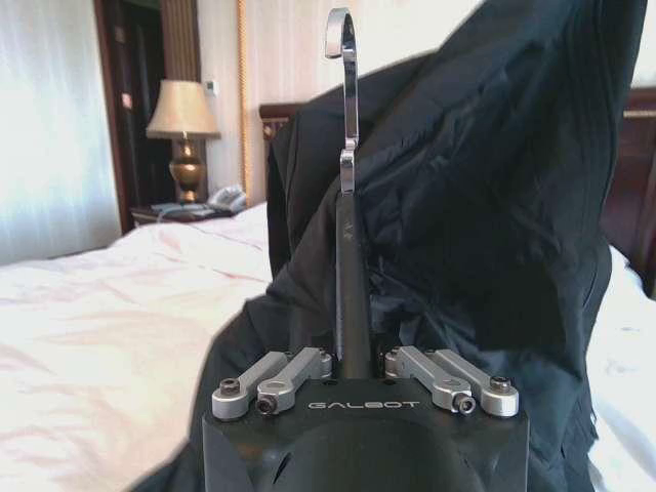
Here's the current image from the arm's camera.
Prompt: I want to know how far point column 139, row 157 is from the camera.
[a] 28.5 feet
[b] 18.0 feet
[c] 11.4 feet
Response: c

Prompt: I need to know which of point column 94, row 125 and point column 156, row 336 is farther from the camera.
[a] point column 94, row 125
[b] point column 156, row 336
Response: a

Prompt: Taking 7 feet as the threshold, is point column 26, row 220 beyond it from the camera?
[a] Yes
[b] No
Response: a

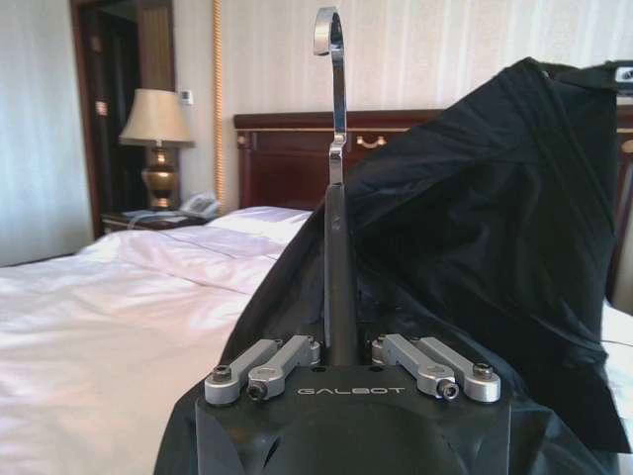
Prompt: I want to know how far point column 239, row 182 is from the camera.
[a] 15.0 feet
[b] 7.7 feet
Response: b

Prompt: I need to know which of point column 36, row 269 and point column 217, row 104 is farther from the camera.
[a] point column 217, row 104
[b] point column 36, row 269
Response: a

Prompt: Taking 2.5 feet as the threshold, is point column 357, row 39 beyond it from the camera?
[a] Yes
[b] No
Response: a

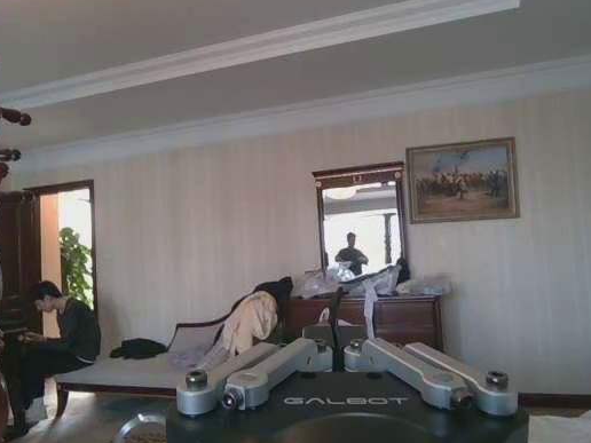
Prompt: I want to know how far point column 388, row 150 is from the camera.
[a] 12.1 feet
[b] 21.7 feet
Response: a

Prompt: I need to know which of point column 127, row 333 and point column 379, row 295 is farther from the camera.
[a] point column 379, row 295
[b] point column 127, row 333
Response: b

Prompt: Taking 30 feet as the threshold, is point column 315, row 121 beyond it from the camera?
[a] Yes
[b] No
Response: b

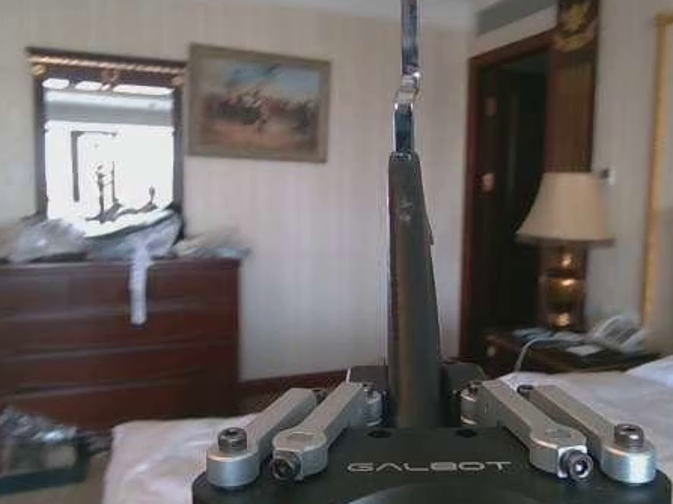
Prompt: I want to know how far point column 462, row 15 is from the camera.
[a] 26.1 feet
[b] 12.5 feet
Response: b

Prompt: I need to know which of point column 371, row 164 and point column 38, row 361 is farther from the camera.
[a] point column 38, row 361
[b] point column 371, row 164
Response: b

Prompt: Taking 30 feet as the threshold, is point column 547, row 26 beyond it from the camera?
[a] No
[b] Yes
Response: a

